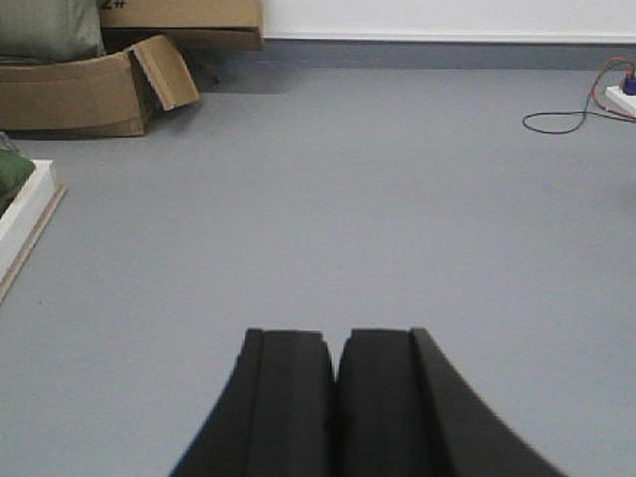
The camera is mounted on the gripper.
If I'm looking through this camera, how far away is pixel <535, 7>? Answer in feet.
Its depth is about 8.0 ft.

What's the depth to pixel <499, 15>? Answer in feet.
I'd estimate 8.1 ft.

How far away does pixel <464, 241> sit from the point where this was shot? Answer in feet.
5.6 ft from the camera.

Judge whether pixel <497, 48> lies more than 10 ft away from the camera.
No.

